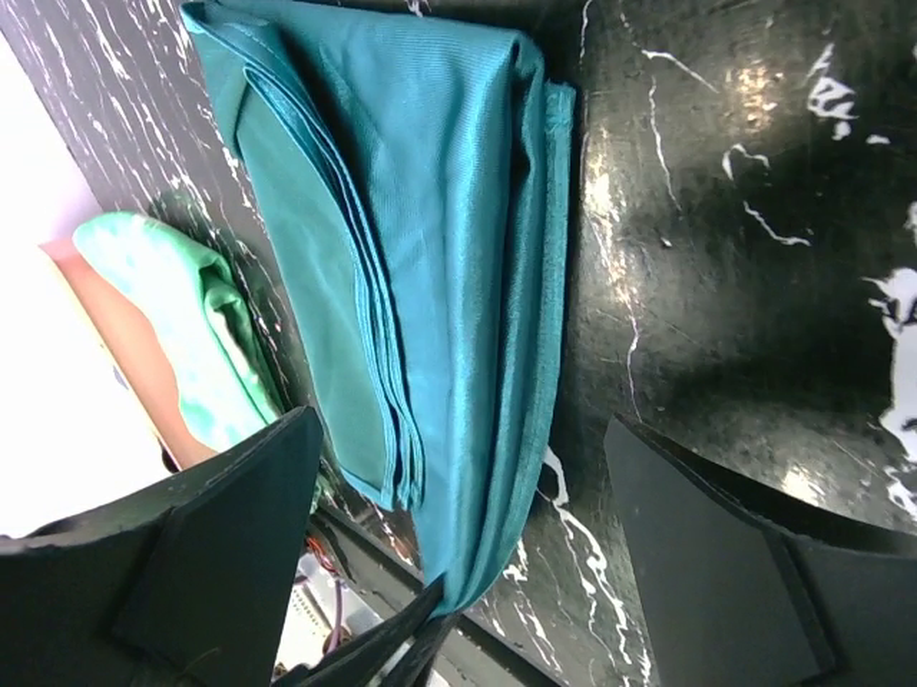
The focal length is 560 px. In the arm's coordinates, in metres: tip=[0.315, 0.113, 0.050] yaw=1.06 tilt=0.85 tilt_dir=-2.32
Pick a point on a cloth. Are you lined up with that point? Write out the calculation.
Cloth: at (399, 139)
Spot straight below the gripper: (540, 366)
Error right in the picture ≈ -0.060 m
Error up in the picture ≈ 0.052 m
Picture right, in the arm's axes = (cos(yaw), sin(yaw)) = (cos(1.06), sin(1.06)) = (0.489, 0.872)
Picture up, in the arm's axes = (-sin(yaw), cos(yaw)) = (-0.872, 0.489)
Move = error right · picture right + error up · picture up = -0.060 · (0.489, 0.872) + 0.052 · (-0.872, 0.489) = (-0.075, -0.027) m
Target = tip + move = (0.315, 0.113) + (-0.075, -0.027) = (0.240, 0.086) m
Distance to move = √((-0.075)² + (-0.027)²) = 0.080 m
Lined up (within 0.02 m)? 0.080 ≥ 0.02, so no
